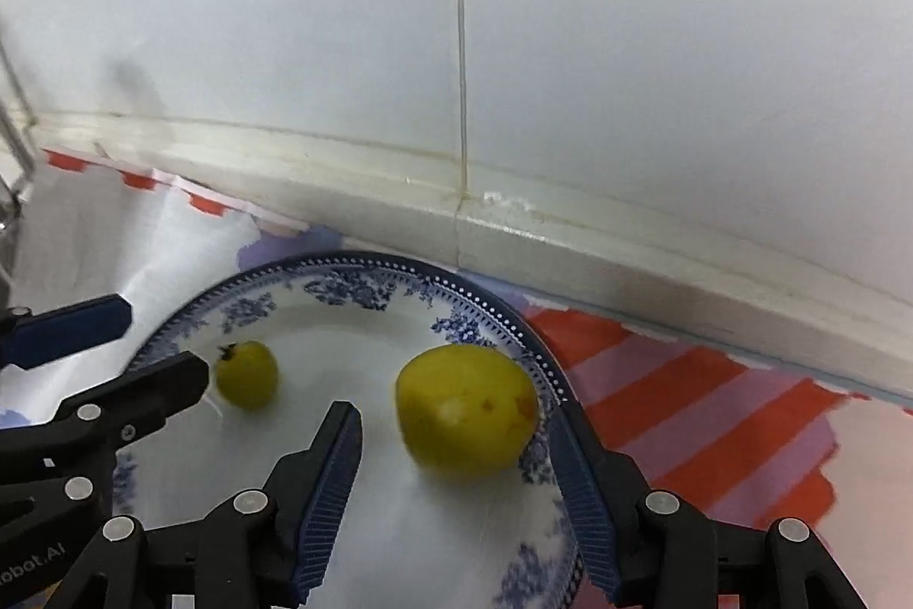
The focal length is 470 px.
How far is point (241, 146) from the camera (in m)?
0.237
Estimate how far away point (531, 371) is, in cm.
18.6
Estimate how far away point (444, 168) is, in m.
0.203
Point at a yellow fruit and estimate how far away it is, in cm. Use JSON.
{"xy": [467, 406], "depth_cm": 14.0}
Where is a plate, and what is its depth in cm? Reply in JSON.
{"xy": [446, 588], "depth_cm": 14.0}
